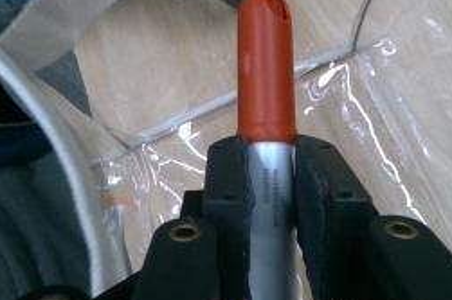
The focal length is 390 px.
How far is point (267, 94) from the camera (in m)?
0.120
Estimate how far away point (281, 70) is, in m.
0.125
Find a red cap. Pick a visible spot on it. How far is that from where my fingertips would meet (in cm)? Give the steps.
Where the fingertips would meet: at (266, 162), depth ≈ 11.2 cm
Red cap: at (267, 60), depth ≈ 12.5 cm
Ahead = object depth − fingertip depth = 12.5 − 11.2 = 1.3 cm
Right of the fingertips ≈ 0.1 cm
Down from the fingertips ≈ -3.2 cm
Straight-line distance = √(ahead² + right² + down²) = √(1.3² + 0.1² + (-3.2)²) = 3.5 cm
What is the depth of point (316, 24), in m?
0.325
